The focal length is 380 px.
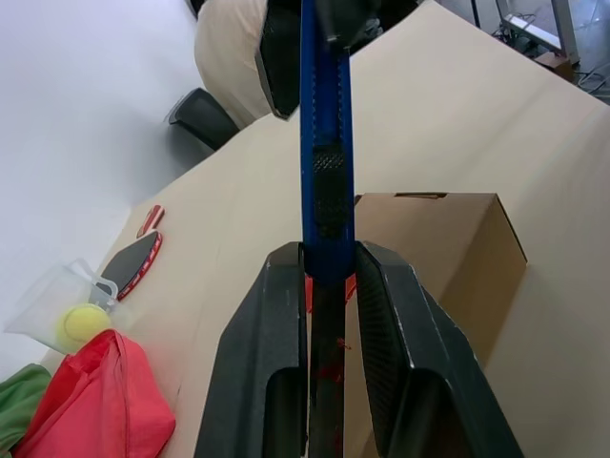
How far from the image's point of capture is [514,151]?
301 mm

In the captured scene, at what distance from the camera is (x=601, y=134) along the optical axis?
259 mm

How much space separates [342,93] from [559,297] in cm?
17.1

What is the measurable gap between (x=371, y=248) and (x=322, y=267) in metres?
0.014

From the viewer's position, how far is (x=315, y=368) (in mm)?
98

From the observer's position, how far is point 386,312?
7.0 cm

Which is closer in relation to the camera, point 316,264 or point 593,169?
point 316,264

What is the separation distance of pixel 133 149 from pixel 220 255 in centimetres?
53.8

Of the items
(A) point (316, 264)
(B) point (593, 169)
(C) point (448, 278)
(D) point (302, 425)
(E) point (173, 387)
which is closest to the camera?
(D) point (302, 425)

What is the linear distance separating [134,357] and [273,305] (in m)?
0.356

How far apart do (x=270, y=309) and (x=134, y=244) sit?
69.3cm

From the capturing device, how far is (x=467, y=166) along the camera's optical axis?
0.321m

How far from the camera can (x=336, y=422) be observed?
0.102 m

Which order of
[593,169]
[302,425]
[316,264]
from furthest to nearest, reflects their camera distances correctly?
1. [593,169]
2. [316,264]
3. [302,425]

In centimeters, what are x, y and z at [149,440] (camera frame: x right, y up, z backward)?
(-11.6, -15.5, -27.6)

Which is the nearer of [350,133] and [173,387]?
[350,133]

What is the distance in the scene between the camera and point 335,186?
0.317ft

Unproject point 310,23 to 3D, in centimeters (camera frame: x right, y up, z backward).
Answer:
(0.1, 5.7, -10.2)

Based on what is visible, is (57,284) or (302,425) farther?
(57,284)

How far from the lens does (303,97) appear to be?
0.101 metres

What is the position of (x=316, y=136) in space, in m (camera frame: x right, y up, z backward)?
(0.003, 0.025, -0.099)

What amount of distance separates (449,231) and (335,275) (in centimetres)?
11.4

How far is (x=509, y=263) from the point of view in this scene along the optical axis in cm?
20.1
